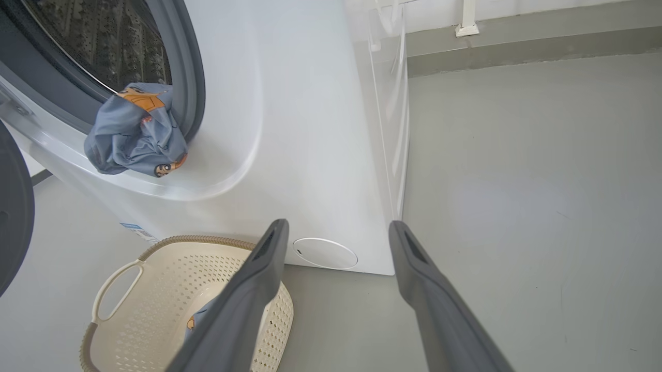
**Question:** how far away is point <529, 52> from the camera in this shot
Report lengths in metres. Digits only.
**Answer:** 0.703

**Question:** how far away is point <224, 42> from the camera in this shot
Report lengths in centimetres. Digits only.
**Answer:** 20.1

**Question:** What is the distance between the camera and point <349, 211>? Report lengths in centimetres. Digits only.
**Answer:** 30.9

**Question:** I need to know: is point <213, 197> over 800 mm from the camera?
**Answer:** no

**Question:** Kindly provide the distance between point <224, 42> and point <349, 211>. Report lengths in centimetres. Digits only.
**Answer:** 21.2

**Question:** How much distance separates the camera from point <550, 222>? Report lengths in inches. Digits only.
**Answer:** 16.6

